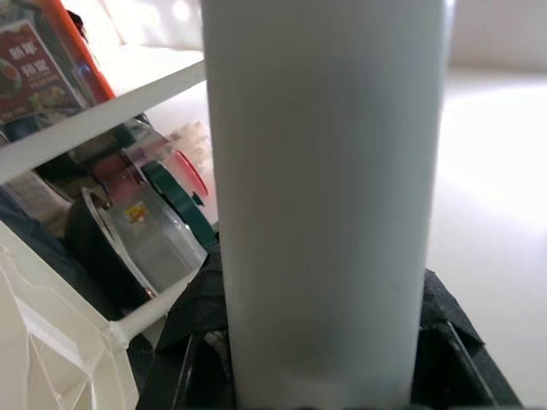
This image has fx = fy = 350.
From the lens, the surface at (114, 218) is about 872 millimetres away.
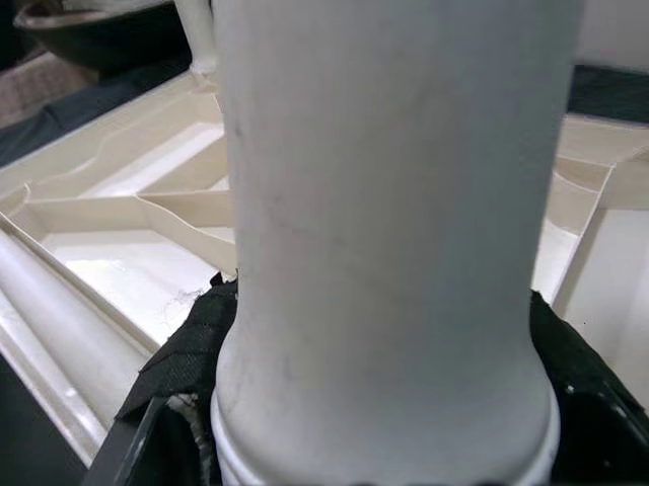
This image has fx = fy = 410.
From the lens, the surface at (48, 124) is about 521 millimetres away.
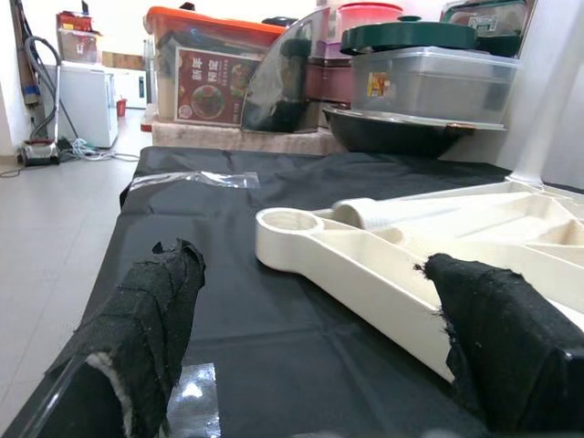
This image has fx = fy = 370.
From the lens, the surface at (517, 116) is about 830 millimetres away.
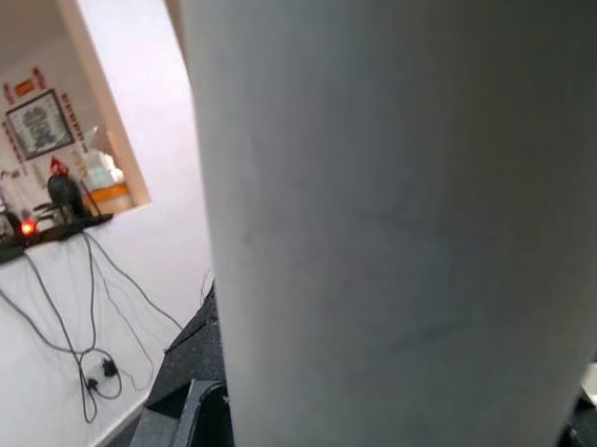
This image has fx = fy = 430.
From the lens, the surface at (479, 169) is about 44 millimetres away.
